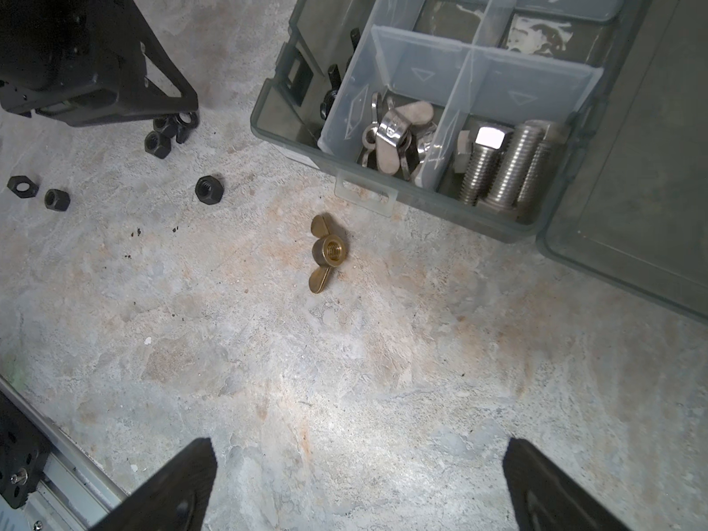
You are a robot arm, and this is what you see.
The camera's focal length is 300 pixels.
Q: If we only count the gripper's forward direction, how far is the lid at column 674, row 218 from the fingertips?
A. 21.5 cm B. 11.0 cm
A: B
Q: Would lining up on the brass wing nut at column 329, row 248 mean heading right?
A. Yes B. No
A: B
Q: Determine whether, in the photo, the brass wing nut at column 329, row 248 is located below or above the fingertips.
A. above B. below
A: A
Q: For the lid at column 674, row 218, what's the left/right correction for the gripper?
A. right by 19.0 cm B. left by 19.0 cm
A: A
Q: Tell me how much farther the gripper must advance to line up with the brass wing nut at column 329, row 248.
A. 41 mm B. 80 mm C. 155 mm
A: C
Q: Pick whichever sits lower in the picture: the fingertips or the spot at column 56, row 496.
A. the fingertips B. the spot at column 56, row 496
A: B
